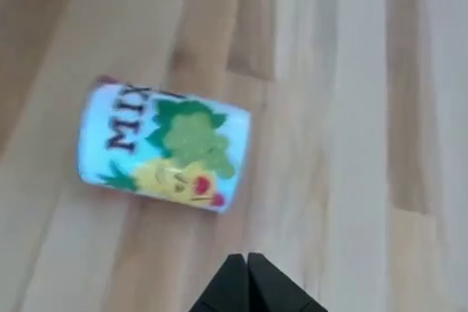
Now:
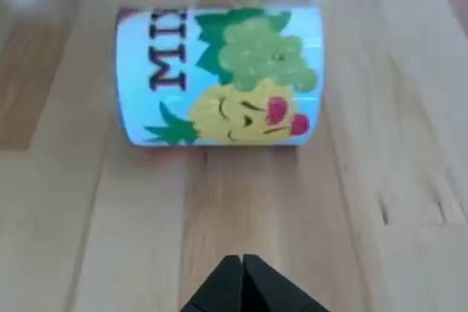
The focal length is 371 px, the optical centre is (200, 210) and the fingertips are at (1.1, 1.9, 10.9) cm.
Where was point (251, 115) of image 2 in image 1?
[181, 185]
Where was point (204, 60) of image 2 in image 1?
[152, 137]
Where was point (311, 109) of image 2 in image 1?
[228, 191]
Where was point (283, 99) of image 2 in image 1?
[208, 179]
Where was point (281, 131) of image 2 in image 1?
[204, 200]
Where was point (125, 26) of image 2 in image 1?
[99, 94]
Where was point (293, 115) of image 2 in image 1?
[213, 192]
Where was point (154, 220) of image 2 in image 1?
[93, 249]
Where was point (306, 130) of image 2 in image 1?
[223, 204]
